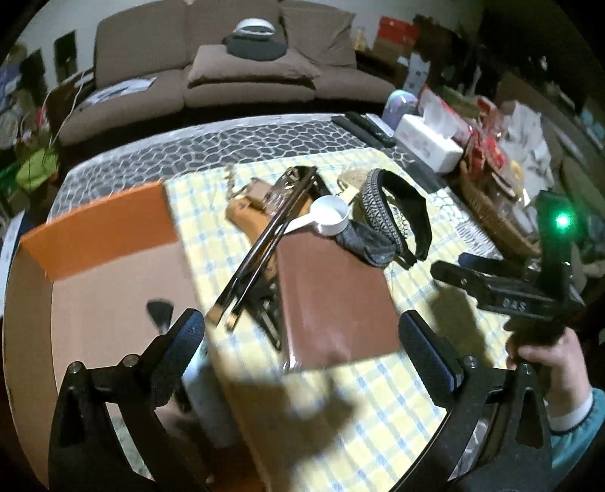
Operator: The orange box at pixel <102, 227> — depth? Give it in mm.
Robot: Maybe 195 millimetres.
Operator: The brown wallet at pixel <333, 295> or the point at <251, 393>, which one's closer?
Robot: The point at <251, 393> is nearer the lens.
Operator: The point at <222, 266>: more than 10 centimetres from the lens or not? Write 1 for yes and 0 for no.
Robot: 1
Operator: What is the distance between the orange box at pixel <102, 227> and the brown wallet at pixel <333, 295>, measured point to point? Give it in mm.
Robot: Somewhere around 276 millimetres.
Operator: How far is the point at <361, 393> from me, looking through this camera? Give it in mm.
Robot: It's about 203 millimetres away.
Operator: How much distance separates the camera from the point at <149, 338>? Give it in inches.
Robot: 7.7 inches or so.
